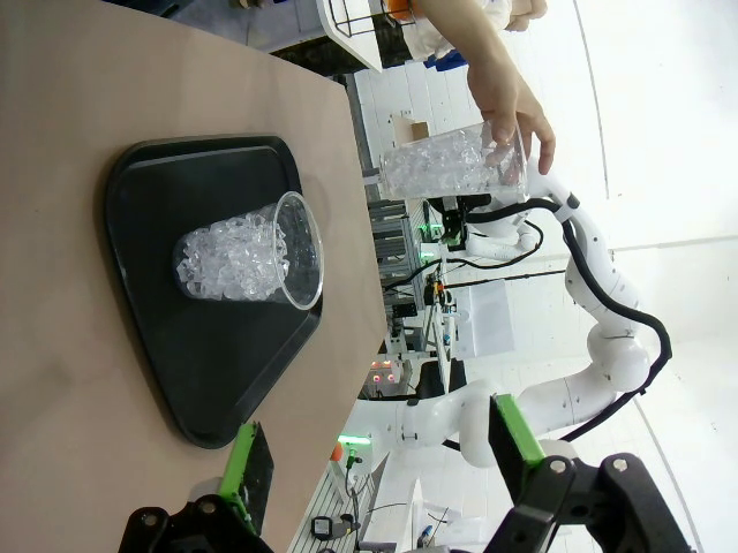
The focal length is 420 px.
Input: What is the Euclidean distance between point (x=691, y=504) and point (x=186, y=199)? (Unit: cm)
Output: Roughly 320.6 cm.
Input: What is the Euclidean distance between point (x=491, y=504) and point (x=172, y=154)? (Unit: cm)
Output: Roughly 321.6 cm.
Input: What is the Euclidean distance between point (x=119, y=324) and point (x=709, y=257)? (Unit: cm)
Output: Roughly 476.6 cm.
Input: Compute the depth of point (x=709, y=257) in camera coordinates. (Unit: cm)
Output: Roughly 332.3 cm.
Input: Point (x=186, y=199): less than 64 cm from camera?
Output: Yes.
